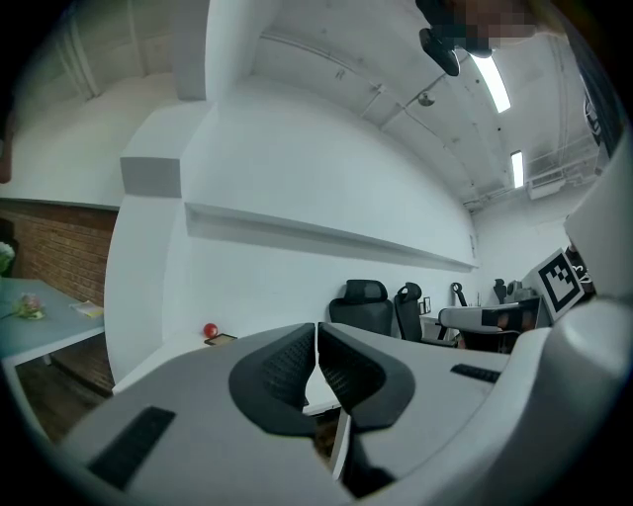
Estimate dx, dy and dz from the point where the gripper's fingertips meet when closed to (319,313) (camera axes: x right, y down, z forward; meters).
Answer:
(0.011, 0.405, 0.930)

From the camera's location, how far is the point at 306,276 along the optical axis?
3.458 feet

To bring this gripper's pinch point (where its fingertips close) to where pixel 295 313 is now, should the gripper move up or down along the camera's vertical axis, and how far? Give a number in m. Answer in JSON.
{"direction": "down", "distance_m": 0.376}

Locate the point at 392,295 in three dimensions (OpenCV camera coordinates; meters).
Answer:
(0.746, 0.441, 1.370)

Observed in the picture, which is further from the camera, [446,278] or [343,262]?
[446,278]

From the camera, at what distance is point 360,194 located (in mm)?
1226

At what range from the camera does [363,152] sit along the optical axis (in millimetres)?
1423

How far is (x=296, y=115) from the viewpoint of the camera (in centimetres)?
114.0

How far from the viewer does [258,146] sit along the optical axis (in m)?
0.908

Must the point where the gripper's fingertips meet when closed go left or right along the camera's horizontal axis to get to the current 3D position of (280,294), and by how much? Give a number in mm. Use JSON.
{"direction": "left", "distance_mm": 253}

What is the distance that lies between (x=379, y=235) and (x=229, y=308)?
1.238m

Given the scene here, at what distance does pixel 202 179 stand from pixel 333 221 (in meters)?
0.898

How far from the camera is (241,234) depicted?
925mm

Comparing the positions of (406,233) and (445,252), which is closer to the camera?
(406,233)

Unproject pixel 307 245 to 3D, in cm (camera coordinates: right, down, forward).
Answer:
(-7.6, -4.0, 110.1)

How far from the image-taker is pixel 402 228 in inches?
54.46

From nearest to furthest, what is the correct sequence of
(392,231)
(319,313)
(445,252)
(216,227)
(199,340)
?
(199,340)
(216,227)
(319,313)
(392,231)
(445,252)

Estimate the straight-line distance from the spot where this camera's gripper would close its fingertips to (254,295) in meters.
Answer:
0.908

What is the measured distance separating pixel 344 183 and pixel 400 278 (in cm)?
111.7

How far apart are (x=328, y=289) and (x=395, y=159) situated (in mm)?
1909

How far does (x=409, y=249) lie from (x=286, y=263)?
1.297 meters

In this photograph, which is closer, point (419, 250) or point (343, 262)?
point (343, 262)

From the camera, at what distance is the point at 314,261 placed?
43.30 inches

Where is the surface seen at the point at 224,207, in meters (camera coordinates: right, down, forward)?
(-0.534, -0.252, 0.757)

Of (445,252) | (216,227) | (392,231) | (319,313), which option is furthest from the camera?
(445,252)

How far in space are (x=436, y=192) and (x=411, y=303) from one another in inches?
84.35

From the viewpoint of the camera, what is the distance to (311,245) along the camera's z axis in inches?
43.93
